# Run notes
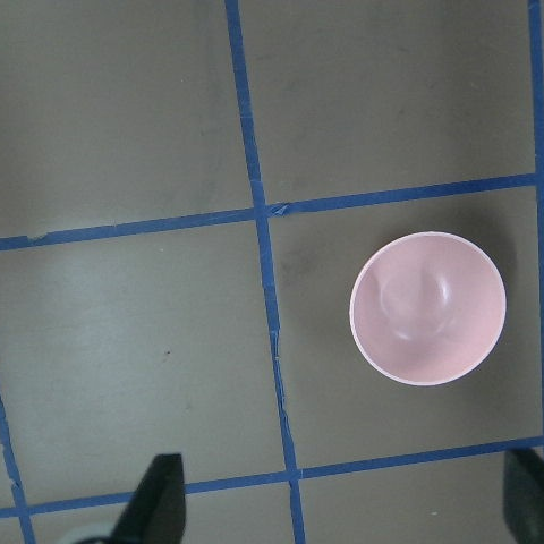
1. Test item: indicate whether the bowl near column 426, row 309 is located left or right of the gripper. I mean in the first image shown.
right
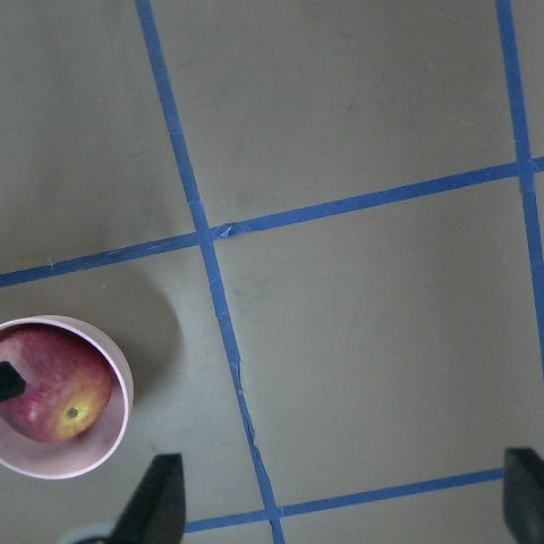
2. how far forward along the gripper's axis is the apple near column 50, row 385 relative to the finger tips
7.0 inches
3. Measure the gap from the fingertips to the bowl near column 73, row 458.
11.5 inches
